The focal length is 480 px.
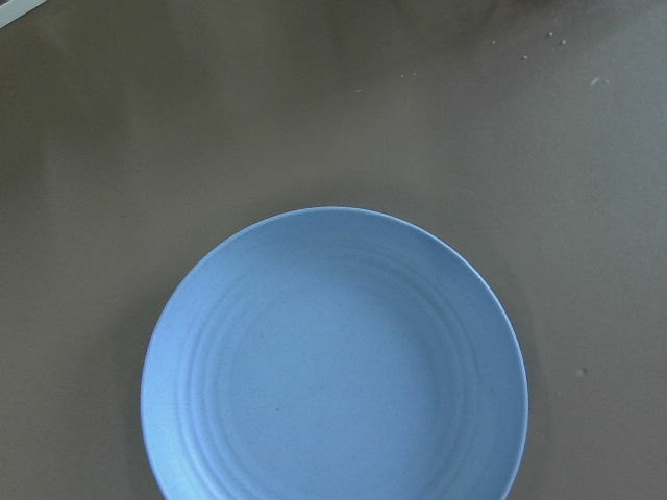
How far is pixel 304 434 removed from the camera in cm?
30.2

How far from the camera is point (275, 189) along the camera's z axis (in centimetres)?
32.3

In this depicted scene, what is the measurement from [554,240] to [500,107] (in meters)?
0.10

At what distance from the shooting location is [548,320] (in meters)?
0.31

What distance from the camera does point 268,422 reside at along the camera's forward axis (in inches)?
11.94

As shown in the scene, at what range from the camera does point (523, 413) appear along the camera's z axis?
285mm

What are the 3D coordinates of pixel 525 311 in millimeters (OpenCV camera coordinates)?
(124, 38, 315)

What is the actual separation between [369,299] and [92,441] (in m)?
0.20

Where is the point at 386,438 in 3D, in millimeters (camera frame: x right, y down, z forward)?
(32, 115, 302)

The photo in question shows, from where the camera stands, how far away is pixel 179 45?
13.05 inches

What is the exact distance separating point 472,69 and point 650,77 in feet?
0.40

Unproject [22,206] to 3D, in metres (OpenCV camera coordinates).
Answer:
(-0.207, -0.031, 0.322)

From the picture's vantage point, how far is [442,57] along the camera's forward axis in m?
0.33

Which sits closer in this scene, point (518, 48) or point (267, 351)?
point (267, 351)

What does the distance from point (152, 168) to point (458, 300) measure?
0.22 meters

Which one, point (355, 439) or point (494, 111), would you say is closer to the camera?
point (355, 439)

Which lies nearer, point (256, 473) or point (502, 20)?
point (256, 473)

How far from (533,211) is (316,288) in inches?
5.95

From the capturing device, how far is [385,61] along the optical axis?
0.33m

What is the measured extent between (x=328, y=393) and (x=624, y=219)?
22.4 cm

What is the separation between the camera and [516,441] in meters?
0.28
